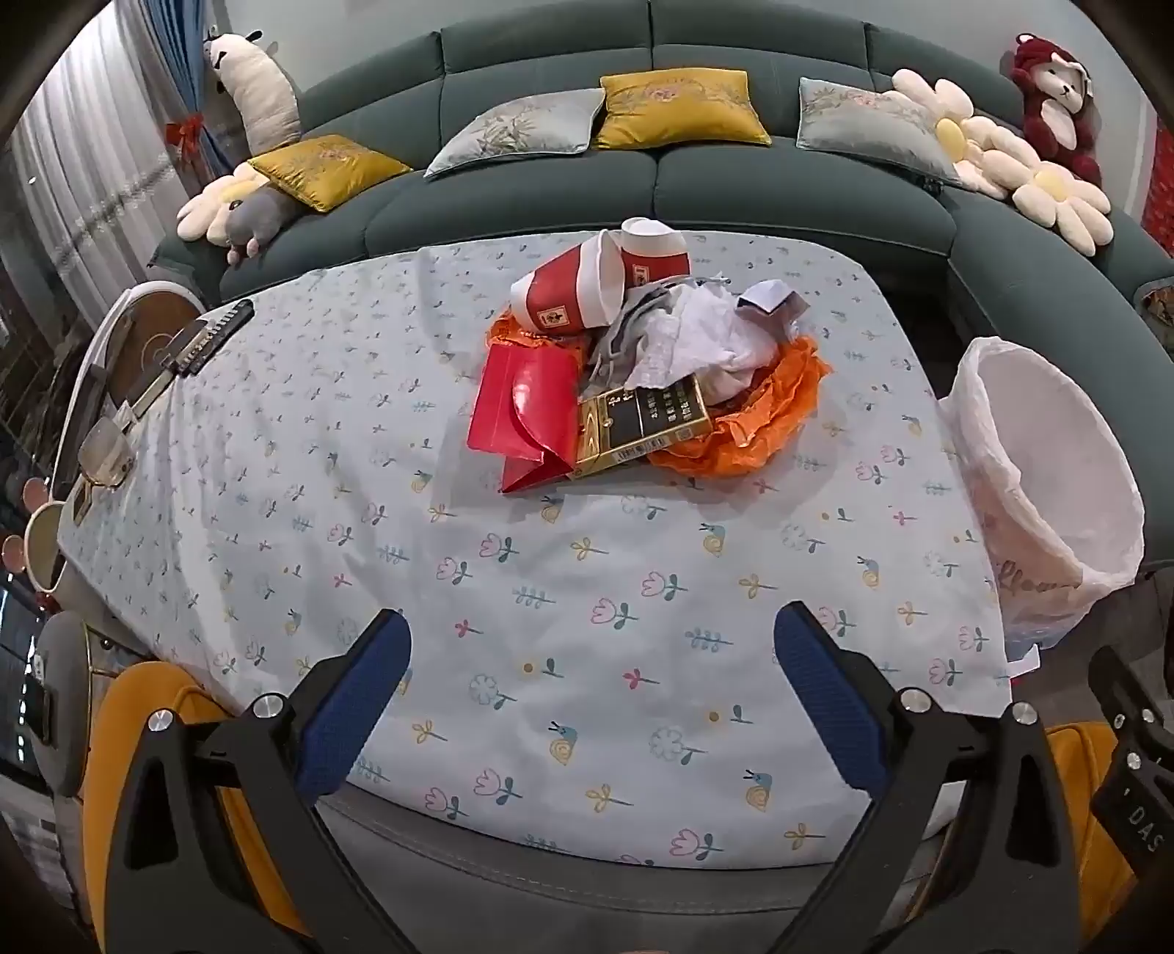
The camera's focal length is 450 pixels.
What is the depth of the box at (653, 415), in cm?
27.6
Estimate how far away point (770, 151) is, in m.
0.766
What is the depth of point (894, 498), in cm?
24.2
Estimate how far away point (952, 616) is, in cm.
19.0
